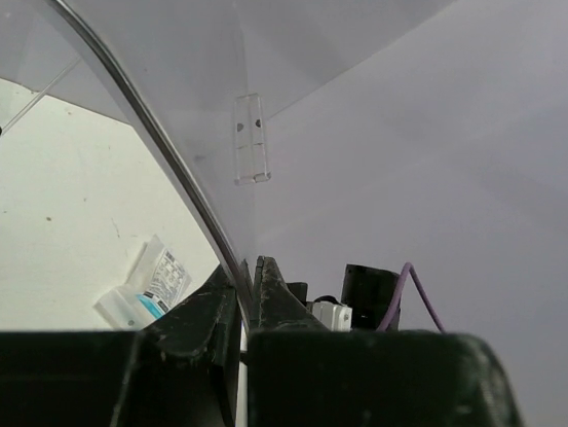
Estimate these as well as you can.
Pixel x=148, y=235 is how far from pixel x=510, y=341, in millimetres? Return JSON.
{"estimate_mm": 619}
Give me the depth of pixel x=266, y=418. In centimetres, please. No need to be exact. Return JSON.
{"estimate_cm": 3}
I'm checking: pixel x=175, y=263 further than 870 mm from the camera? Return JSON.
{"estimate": false}
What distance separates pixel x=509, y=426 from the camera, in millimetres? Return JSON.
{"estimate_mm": 30}
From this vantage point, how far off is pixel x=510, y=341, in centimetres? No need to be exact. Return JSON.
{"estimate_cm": 65}
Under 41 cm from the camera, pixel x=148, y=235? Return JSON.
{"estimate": false}
